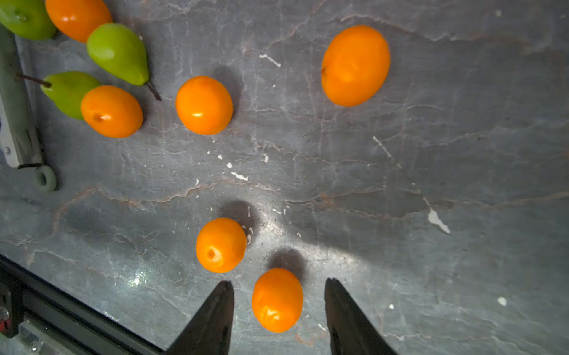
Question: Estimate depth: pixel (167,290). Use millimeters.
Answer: approximately 174mm

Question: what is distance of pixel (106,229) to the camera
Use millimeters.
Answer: approximately 182mm

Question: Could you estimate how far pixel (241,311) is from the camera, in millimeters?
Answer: approximately 158mm

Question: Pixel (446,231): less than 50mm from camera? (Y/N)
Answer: N

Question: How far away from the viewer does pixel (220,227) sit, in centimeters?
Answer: approximately 12.7cm

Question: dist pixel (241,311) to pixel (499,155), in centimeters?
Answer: approximately 19.0cm

